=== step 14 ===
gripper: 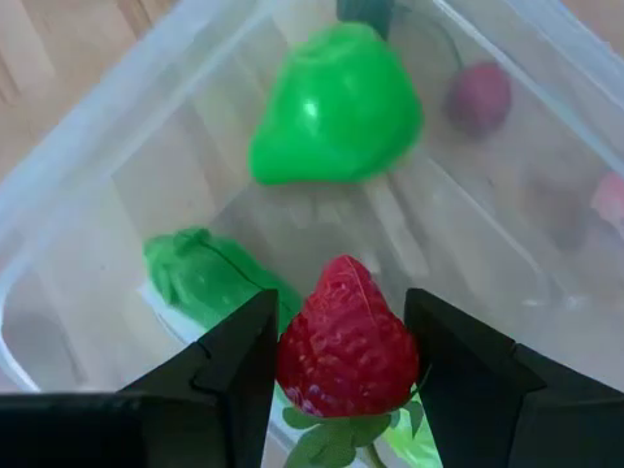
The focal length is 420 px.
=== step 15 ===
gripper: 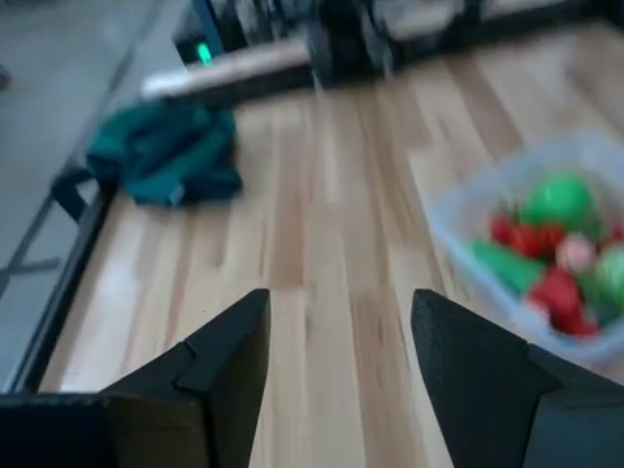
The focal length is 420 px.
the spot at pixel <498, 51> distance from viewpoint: 59.5 cm
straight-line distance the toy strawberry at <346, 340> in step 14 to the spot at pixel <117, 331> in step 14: 11.7 cm
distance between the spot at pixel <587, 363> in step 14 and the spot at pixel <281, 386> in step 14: 13.5 cm
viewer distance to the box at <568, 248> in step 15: 33.9 cm
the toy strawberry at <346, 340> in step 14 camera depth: 8.5 cm
